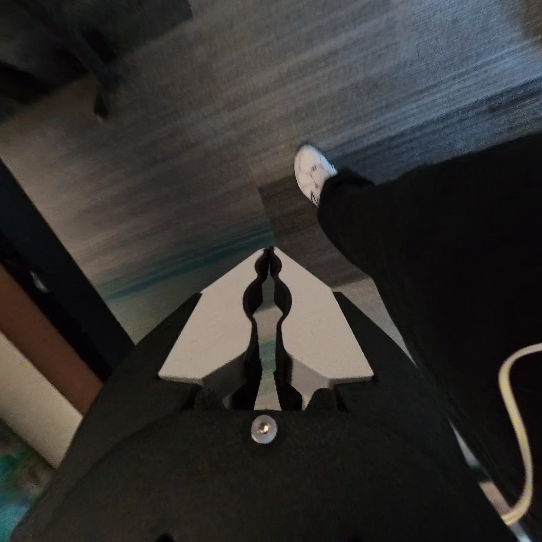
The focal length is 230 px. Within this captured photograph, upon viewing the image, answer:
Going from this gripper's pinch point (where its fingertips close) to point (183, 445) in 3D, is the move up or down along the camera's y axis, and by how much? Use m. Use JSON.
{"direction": "down", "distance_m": 0.051}

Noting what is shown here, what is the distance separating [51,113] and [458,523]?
1112 mm

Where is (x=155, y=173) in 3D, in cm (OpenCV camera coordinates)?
(-38.9, -32.9, 76.5)

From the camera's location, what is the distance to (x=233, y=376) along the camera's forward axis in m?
0.070

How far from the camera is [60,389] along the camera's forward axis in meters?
0.197

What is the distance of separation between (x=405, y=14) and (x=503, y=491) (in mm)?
974

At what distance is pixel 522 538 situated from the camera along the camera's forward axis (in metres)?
0.793

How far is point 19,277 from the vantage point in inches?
8.89

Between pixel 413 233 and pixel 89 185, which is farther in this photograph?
pixel 89 185

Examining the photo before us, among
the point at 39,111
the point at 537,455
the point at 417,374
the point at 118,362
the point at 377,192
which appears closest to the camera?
the point at 417,374

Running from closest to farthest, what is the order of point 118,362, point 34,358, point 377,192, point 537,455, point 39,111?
1. point 537,455
2. point 34,358
3. point 118,362
4. point 377,192
5. point 39,111

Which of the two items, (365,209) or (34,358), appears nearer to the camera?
(34,358)

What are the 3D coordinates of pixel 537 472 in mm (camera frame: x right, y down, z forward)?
(155, 117, 132)

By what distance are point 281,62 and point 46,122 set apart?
751 mm

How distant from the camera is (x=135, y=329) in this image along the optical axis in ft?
3.310

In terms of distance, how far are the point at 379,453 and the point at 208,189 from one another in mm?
836

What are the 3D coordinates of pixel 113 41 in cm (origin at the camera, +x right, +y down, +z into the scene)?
(-44.2, -64.3, 63.8)

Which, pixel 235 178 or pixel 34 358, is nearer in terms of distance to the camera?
pixel 34 358

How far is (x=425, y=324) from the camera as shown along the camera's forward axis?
220 millimetres

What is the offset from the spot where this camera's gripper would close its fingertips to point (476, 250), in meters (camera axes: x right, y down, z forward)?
(0.151, 0.000, 0.014)

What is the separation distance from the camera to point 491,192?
0.545 feet

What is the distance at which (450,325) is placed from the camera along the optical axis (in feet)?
0.614

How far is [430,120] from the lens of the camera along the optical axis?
2.276ft

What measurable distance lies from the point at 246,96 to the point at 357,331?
81.7 cm

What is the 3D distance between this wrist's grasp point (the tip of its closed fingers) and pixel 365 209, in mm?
265

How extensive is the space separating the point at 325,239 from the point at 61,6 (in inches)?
39.15

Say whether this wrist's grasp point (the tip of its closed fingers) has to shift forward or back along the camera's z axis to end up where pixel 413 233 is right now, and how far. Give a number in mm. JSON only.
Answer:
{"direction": "forward", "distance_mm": 81}
